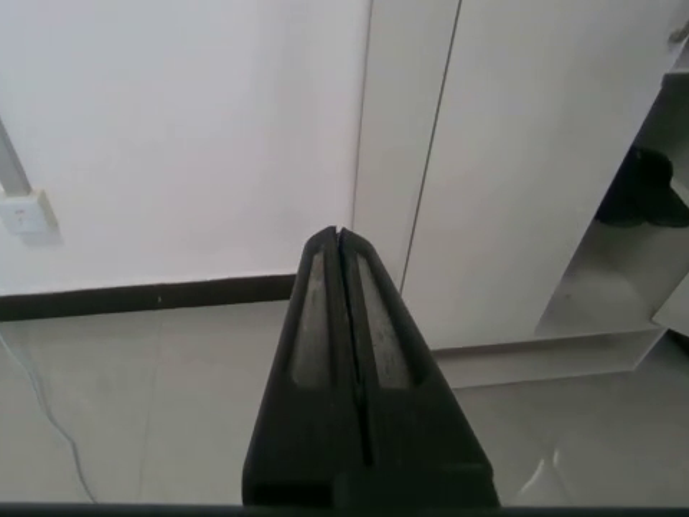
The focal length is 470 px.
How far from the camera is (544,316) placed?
749 mm

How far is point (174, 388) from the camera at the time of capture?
0.710 meters

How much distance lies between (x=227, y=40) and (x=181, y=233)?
0.299 meters

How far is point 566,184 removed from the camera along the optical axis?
0.520 m

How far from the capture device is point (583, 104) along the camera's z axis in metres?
0.456

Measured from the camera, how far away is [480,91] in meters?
0.419

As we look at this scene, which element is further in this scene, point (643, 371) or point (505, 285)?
point (643, 371)

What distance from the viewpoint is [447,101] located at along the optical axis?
416mm

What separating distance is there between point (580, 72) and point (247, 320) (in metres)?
0.600

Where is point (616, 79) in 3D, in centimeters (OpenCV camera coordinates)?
(24.6, -16.3, 44.7)

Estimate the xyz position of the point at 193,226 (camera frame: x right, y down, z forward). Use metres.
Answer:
(-0.241, -0.051, 0.718)

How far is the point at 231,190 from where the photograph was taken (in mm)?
695

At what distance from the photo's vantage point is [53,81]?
54.8 cm

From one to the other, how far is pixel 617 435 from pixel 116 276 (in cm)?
84.1

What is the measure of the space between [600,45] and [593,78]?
2.9cm

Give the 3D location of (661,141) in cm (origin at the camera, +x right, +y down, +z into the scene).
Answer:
(46.0, -17.1, 72.2)

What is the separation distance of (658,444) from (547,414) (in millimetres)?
166

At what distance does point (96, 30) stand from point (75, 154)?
169 millimetres

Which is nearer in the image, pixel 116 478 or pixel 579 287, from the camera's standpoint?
pixel 116 478

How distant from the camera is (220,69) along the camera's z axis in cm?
58.9

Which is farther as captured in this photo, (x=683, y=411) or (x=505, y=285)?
(x=683, y=411)
